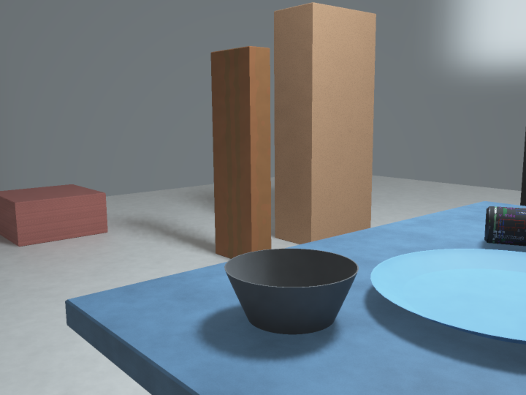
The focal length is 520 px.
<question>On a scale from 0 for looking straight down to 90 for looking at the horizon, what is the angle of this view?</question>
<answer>81 degrees</answer>
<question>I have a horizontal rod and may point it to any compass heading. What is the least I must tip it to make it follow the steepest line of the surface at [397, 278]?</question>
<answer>25 degrees</answer>
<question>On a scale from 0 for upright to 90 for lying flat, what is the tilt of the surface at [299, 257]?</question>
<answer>22 degrees</answer>
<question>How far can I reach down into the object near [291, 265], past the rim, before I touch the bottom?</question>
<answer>5 centimeters</answer>
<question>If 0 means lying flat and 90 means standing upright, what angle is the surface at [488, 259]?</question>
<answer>26 degrees</answer>
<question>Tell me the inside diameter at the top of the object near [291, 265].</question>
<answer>12 centimeters</answer>
